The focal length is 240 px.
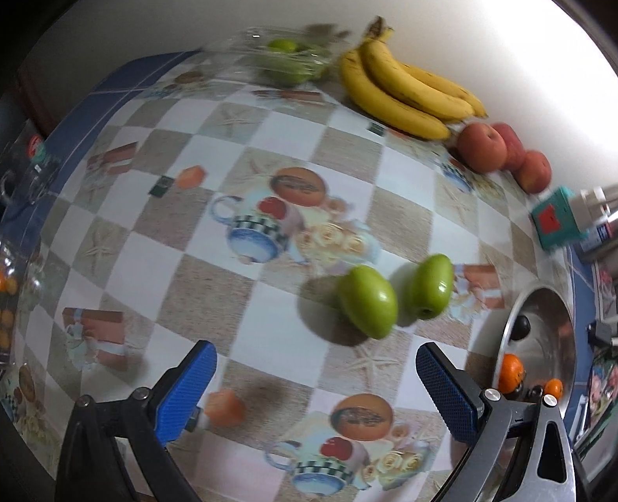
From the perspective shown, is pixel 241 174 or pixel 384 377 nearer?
pixel 384 377

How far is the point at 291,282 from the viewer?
7.05 inches

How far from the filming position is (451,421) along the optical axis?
61 millimetres

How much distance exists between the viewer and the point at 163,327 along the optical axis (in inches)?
6.04

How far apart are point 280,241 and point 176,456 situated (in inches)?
7.84

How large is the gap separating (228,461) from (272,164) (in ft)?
0.842

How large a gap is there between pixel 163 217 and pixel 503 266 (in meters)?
0.356

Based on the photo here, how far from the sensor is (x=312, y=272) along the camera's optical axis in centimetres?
18.4

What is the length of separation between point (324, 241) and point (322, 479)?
0.195 metres

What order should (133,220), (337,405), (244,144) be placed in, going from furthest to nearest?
1. (244,144)
2. (133,220)
3. (337,405)

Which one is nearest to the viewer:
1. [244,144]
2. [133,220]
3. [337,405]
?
[337,405]

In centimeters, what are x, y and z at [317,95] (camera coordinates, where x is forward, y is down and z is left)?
(27.1, -20.7, -1.0)

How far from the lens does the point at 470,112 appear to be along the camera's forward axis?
8.74 inches

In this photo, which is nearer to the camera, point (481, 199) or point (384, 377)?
point (384, 377)

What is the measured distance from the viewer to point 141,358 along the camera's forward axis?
14.1 cm

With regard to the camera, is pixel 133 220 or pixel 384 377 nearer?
pixel 384 377

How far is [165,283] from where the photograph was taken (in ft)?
0.545

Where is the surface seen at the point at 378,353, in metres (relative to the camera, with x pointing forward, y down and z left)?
(0.167, 0.077, -0.053)

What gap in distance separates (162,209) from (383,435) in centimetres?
27.0

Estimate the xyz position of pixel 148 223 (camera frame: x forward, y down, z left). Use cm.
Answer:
(18.2, -2.8, 14.5)

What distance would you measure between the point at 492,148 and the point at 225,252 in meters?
0.325

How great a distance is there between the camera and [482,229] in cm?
22.2

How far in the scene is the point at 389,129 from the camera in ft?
0.844
